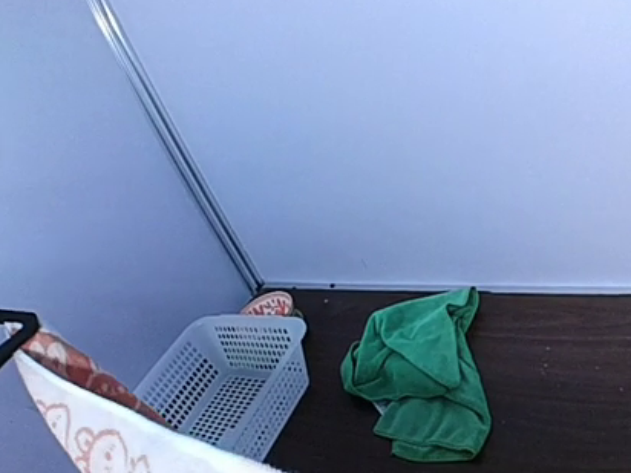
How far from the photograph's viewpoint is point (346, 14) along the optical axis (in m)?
0.676

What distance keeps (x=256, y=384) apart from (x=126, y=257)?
0.351m

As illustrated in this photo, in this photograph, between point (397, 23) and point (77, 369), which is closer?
point (77, 369)

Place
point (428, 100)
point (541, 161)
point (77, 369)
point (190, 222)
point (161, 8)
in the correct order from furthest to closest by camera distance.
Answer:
point (190, 222) > point (161, 8) > point (428, 100) > point (541, 161) > point (77, 369)

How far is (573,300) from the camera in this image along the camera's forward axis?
677 mm

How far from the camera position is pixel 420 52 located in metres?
0.651

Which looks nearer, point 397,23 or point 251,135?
point 397,23

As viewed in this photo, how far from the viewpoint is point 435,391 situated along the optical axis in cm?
62.7

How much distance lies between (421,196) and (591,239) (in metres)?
0.263

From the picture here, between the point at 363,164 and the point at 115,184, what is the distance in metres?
0.469

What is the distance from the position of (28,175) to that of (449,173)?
2.256 ft

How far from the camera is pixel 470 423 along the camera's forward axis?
57.0 cm

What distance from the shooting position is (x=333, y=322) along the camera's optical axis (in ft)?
2.915

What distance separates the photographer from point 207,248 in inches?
43.17

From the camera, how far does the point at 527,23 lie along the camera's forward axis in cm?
55.0

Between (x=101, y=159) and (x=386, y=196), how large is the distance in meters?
0.527

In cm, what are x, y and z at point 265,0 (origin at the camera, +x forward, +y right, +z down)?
(72.9, -8.0, -35.5)

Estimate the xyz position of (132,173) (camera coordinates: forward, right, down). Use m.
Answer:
(0.966, -0.356, -0.125)

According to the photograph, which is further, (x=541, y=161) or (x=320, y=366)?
(x=320, y=366)

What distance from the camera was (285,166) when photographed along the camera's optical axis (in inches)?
35.76

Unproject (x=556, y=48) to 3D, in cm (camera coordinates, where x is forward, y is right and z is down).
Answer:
(54.5, 28.0, -23.0)

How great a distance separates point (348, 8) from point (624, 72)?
0.369 meters

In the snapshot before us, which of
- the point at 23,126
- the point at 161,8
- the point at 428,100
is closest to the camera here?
the point at 428,100
